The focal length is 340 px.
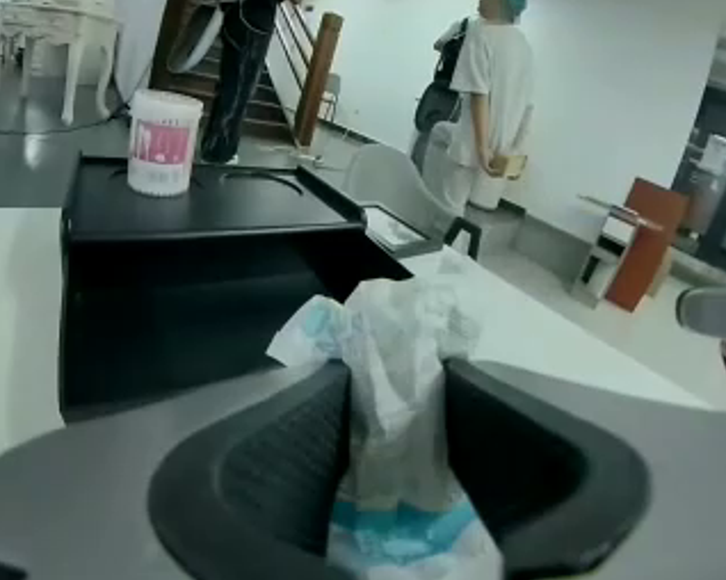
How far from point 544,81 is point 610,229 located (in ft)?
4.96

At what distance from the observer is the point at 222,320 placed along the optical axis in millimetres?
260

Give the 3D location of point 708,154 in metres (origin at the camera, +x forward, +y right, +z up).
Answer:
(3.135, 4.738, 1.528)

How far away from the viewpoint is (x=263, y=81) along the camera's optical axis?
119.73 inches

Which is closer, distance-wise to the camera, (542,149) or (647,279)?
(647,279)

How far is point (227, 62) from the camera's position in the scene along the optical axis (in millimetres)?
1563

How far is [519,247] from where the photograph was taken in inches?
117.52

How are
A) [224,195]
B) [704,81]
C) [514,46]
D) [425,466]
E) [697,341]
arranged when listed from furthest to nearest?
[697,341], [704,81], [514,46], [224,195], [425,466]

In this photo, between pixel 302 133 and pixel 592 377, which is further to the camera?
pixel 302 133

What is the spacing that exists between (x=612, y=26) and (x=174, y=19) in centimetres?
354.3

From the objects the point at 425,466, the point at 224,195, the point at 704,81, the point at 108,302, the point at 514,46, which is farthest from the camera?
the point at 704,81

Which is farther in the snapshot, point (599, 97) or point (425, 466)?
point (599, 97)

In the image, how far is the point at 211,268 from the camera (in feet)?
0.86

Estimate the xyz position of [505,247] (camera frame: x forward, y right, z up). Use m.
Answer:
(2.923, 1.272, 0.338)

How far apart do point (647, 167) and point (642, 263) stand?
0.78 metres

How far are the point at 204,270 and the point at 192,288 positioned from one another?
0.74 inches

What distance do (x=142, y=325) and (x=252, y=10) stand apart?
1.88m

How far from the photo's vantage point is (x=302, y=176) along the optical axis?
380 millimetres

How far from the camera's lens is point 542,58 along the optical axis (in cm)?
237.6

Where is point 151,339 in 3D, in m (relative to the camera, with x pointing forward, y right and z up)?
(0.222, -0.140, -0.038)

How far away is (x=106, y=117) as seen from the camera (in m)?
2.12

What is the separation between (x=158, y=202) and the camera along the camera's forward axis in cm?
24.6

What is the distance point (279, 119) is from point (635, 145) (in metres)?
3.26
